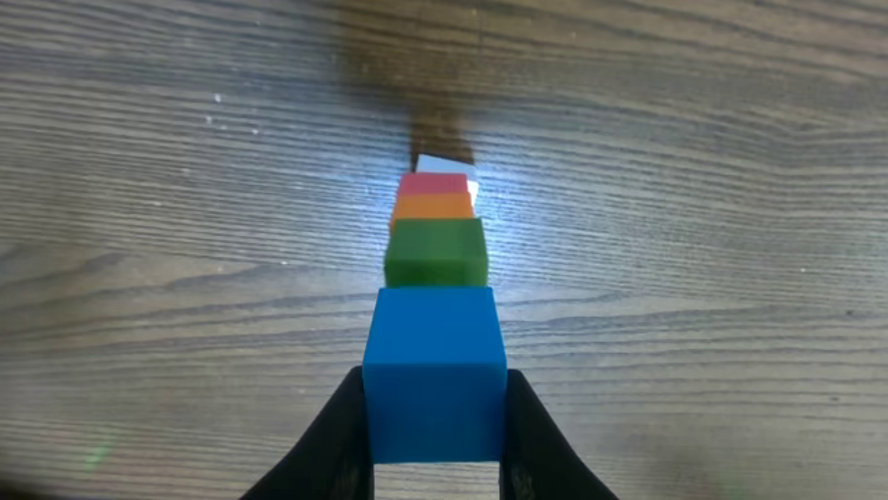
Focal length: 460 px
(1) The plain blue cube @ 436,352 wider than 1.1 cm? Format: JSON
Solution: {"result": true}
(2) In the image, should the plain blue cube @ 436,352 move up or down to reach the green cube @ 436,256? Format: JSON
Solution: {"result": "up"}
